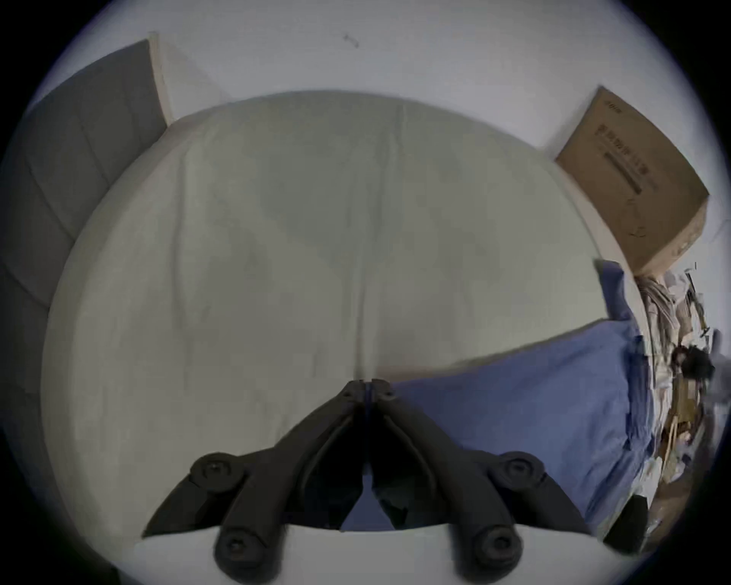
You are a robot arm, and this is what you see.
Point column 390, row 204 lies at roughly 204 mm from the camera.
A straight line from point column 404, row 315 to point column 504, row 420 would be 126 mm long.
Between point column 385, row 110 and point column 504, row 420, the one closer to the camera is point column 504, row 420.
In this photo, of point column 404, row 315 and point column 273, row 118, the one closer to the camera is point column 404, row 315.
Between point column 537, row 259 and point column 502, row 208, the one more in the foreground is point column 537, row 259.
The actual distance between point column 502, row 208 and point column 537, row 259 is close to 84 mm.
